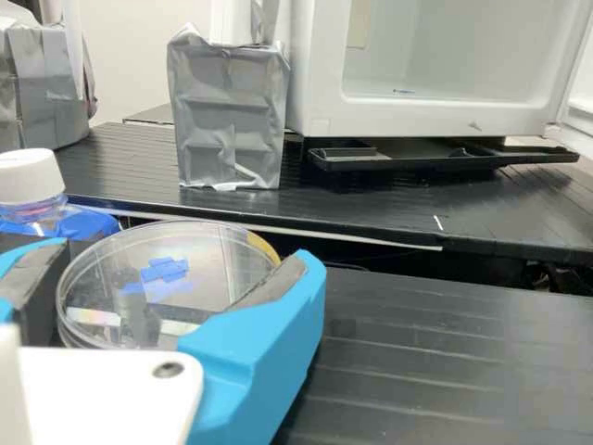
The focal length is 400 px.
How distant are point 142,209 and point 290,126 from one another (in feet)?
0.512

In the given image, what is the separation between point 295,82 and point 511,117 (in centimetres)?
26.5

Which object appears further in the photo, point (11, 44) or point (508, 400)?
point (11, 44)

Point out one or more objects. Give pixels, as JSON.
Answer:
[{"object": "petri dish", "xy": [217, 287]}]

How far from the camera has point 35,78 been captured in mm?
377

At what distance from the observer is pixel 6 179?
0.803 ft

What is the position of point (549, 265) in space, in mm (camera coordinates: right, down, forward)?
(183, 32, 299)

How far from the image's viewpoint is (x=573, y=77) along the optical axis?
0.469m

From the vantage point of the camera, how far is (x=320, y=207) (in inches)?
13.02

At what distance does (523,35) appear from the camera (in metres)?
0.496

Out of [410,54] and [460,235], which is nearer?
[460,235]

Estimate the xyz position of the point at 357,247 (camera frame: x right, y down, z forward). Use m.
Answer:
(0.043, 0.020, 0.307)

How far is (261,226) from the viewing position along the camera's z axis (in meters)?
0.310

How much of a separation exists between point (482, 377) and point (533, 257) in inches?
7.17

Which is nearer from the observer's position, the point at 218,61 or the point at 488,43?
the point at 218,61

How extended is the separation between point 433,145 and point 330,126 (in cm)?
14.9

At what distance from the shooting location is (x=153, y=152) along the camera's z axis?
437 millimetres

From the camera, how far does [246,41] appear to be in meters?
0.333
